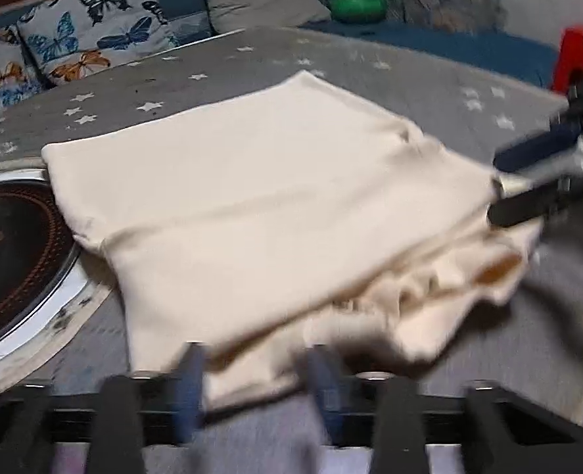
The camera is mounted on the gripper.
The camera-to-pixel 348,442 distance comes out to 4 inches.
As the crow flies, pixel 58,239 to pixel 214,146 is 6 inches.
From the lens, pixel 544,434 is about 3 inches away.
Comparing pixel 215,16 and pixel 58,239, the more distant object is pixel 215,16.
